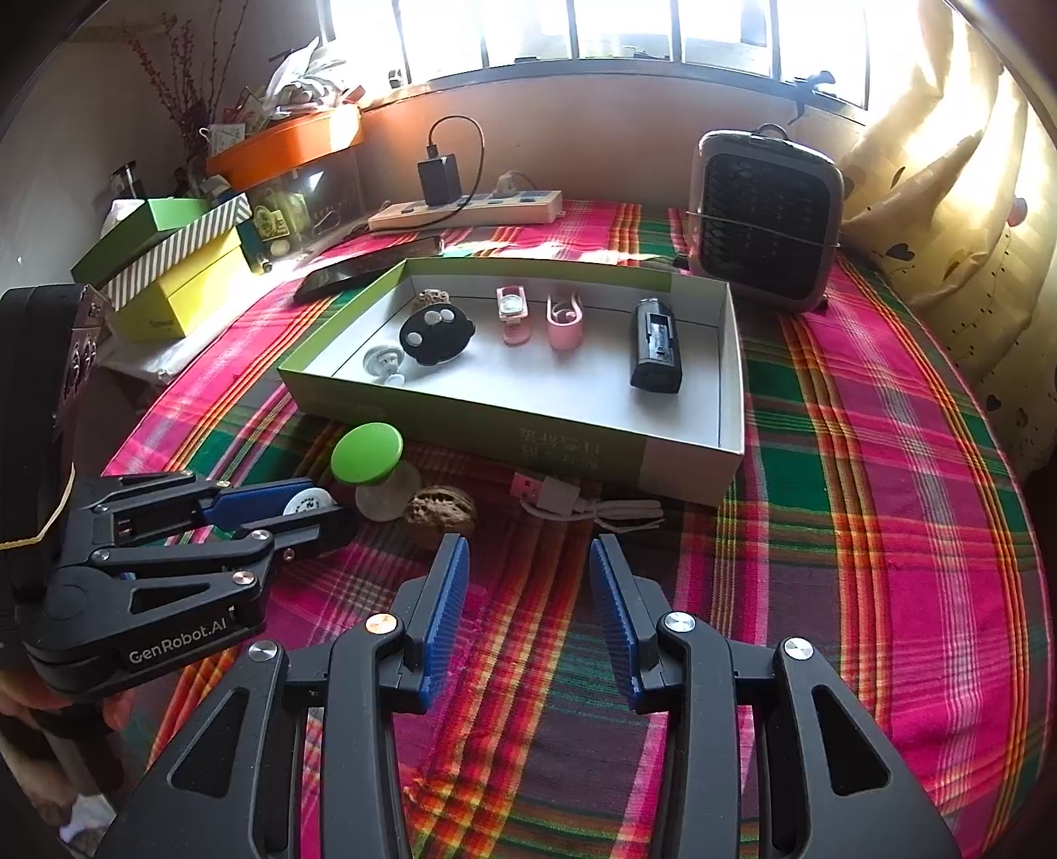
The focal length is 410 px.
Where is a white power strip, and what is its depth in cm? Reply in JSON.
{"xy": [530, 207], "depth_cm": 41.0}
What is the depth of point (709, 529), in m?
0.154
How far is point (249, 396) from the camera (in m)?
0.255
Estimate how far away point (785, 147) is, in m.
0.178
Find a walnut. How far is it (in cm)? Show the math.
Position in the image: (438, 511)
Endpoints: (405, 528), (473, 501)
Span in the image = sqrt((473 - 405)^2 + (528 - 501)^2) = 73 px
True span: about 2.8 cm
Depth = focal length * true span / span in the image = 410 * 2.8 / 73 = 15.7 cm
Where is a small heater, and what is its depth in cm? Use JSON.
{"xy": [765, 198], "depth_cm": 20.7}
